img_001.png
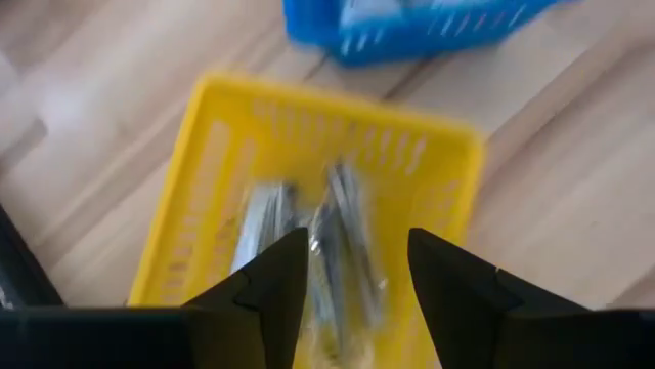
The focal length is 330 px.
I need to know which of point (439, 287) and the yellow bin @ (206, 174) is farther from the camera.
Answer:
the yellow bin @ (206, 174)
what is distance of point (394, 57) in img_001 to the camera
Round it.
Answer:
~17 centimeters
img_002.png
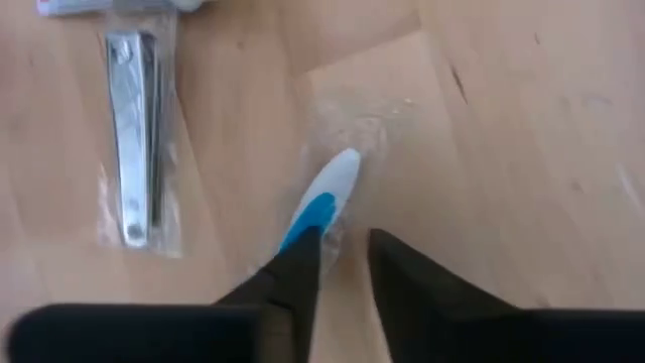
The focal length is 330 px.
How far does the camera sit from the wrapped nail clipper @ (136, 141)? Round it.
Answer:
~11 centimeters
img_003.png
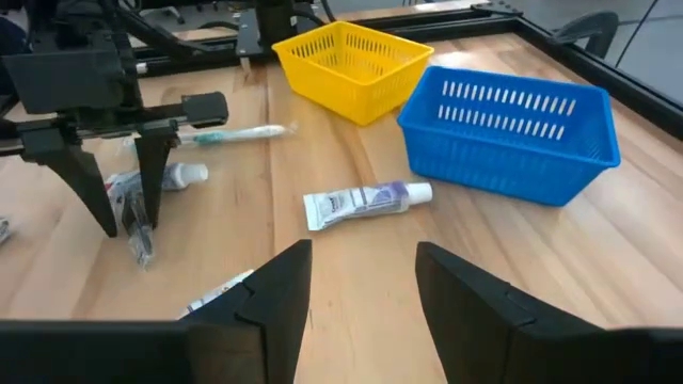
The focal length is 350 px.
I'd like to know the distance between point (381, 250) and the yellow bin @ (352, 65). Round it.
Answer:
~29 centimeters
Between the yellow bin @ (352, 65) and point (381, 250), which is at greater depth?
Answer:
the yellow bin @ (352, 65)
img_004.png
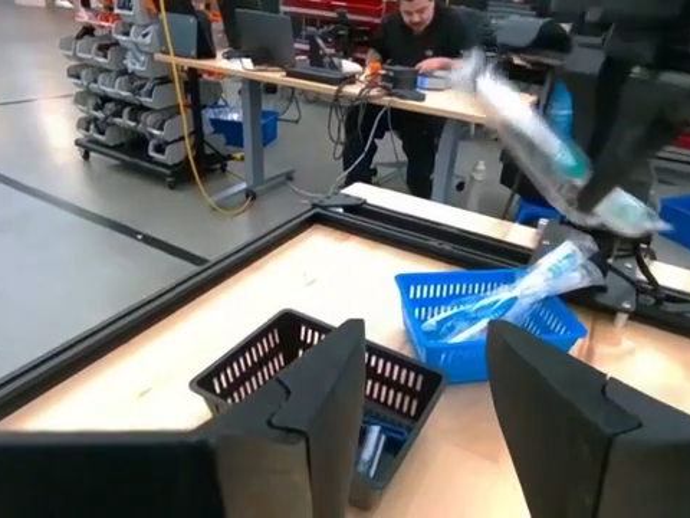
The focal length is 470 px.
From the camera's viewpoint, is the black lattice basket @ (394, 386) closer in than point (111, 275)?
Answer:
yes
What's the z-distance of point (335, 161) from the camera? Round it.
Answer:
~343 centimeters
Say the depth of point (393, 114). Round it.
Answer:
~217 centimeters
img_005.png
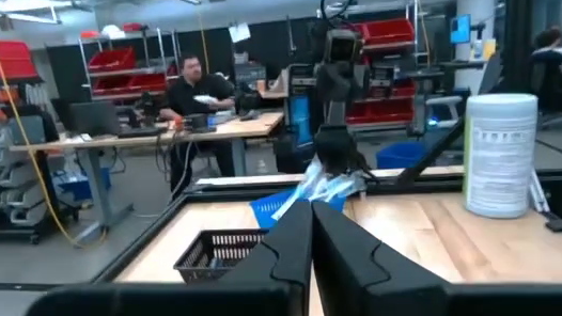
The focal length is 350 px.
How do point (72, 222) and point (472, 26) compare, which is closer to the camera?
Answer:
point (72, 222)
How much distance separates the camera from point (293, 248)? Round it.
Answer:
~7 centimeters
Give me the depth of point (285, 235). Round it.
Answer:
~8 centimeters
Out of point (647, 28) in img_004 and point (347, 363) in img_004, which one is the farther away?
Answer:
point (647, 28) in img_004
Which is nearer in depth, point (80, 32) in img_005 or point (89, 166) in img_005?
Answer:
point (89, 166) in img_005
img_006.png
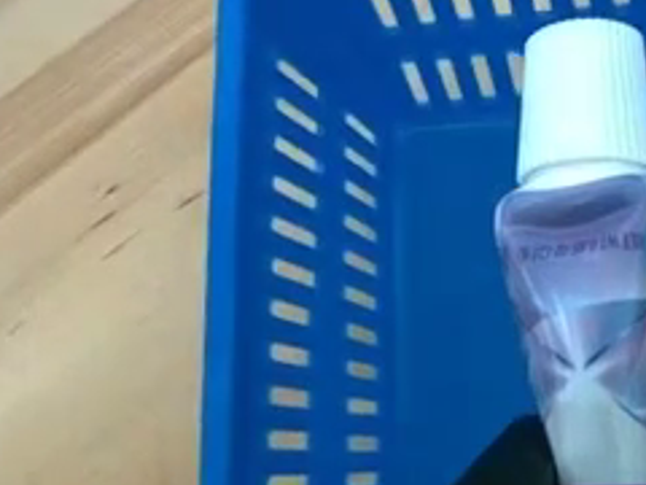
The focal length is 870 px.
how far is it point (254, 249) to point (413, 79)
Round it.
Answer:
~6 centimeters
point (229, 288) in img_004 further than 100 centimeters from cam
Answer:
no
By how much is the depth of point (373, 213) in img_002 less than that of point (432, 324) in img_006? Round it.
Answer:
7 centimeters
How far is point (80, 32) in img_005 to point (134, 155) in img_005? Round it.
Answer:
~196 centimeters
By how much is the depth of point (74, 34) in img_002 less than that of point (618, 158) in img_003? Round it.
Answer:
10 centimeters
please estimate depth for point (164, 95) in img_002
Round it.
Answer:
~11 centimeters
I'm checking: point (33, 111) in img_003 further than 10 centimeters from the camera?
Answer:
yes
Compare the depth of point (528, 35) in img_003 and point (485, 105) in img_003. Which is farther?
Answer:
point (528, 35) in img_003
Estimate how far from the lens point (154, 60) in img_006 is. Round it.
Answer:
~22 centimeters
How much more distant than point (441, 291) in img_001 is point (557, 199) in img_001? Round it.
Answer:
~8 centimeters
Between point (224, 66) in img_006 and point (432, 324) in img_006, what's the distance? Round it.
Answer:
~7 centimeters
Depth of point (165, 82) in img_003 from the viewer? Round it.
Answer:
~47 centimeters
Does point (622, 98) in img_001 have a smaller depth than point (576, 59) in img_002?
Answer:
no
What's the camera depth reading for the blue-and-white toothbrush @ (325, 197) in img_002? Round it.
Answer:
~10 centimeters
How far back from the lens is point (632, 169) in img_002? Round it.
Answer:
~9 centimeters
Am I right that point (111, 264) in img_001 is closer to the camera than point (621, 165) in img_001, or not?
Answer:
no
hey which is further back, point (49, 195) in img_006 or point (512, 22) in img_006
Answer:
point (49, 195) in img_006
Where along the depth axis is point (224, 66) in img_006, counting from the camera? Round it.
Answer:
~14 centimeters
